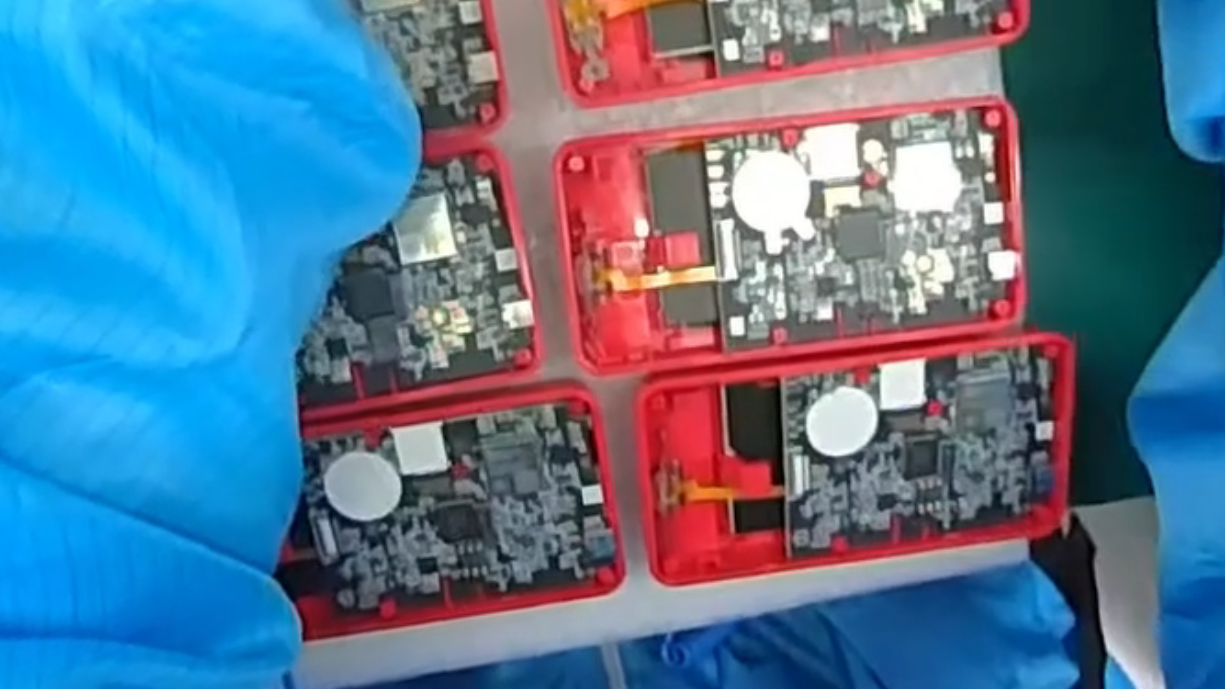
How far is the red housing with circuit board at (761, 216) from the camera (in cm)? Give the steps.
Endpoints: (566, 258), (1021, 207)
Real size ≈ 12.0 cm
Apparent size = √((1021 - 566)² + (258 - 207)²) = 458 px
Focal length ≈ 1190 px
Distance = focal length · real size / apparent size = 1190 · 12.0 / 458 = 31.2 cm
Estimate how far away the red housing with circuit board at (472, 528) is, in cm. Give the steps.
Endpoints: (278, 568), (616, 512)
Real size ≈ 9.3 cm
Apparent size = √((616 - 278)² + (568 - 512)²) = 343 px
Distance = focal length · real size / apparent size = 1190 · 9.3 / 343 = 32.3 cm
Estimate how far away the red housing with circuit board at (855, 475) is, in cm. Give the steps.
Endpoints: (640, 483), (1075, 427)
Real size ≈ 12.2 cm
Apparent size = √((1075 - 640)² + (483 - 427)²) = 439 px
Distance = focal length · real size / apparent size = 1190 · 12.2 / 439 = 33.1 cm
